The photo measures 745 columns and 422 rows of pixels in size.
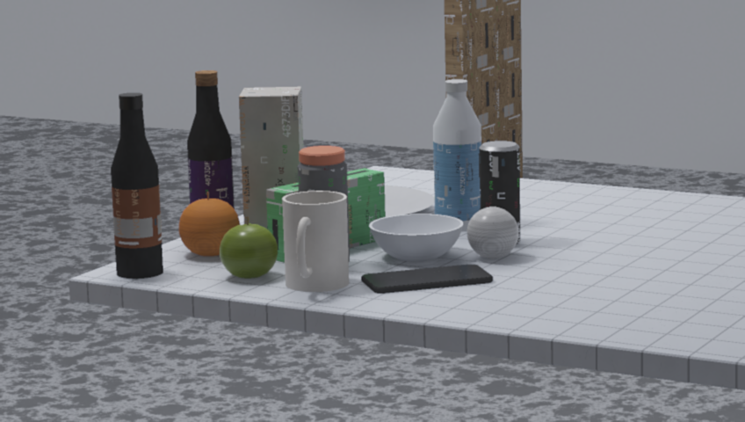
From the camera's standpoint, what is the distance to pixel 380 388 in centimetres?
479.7

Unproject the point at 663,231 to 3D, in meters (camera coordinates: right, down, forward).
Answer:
(0.394, 0.028, 2.775)

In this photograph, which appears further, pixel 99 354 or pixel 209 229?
pixel 99 354

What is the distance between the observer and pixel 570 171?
7.202m

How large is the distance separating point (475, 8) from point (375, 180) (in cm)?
265.2

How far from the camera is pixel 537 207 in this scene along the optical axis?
2.940 metres

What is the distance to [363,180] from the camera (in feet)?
8.949

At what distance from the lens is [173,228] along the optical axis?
6499 mm

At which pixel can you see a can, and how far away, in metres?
[501,178], 2.688 metres

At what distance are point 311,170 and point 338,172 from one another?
0.114 ft

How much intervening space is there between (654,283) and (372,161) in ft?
16.390

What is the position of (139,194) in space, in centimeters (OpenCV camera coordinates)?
(-29.2, -2.0, 257.5)

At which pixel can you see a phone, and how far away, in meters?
[426, 279], 2.525 meters

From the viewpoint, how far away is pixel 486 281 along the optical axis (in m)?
2.526

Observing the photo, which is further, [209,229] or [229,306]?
[209,229]

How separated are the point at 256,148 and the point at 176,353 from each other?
2466mm

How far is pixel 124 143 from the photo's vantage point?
2575 mm

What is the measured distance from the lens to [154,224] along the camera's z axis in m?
2.594

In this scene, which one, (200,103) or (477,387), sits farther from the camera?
(477,387)
